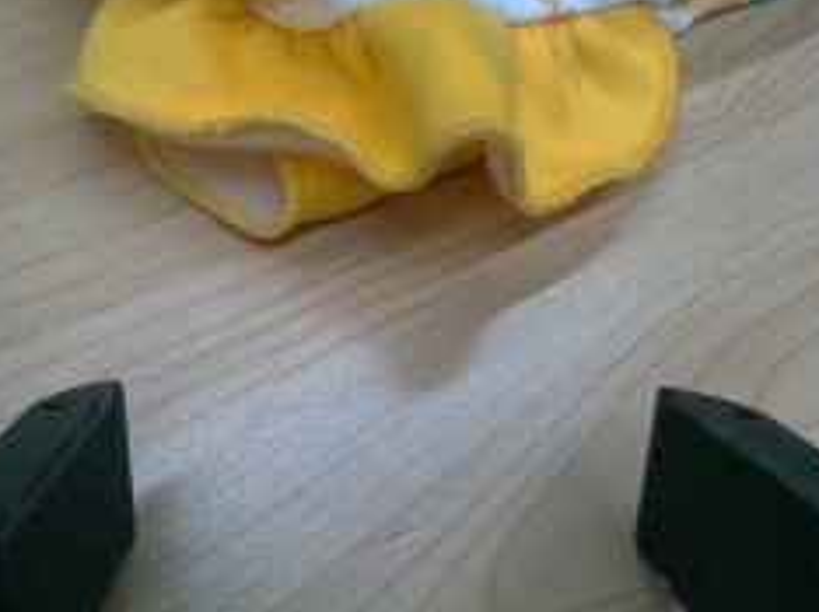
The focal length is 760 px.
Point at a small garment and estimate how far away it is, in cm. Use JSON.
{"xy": [313, 85], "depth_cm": 12.8}
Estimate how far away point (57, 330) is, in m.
0.120
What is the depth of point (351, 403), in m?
0.114
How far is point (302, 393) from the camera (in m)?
0.115
